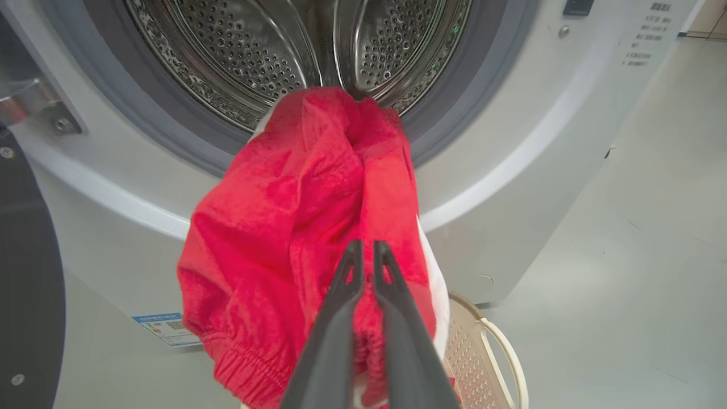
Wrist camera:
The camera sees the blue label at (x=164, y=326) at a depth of 38.2 centimetres.
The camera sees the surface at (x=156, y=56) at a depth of 19.4 centimetres.
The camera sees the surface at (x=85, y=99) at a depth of 17.7 centimetres.
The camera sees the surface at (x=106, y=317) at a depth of 39.8 centimetres.
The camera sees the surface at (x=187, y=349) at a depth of 39.9 centimetres.
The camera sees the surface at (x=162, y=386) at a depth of 36.3 centimetres.
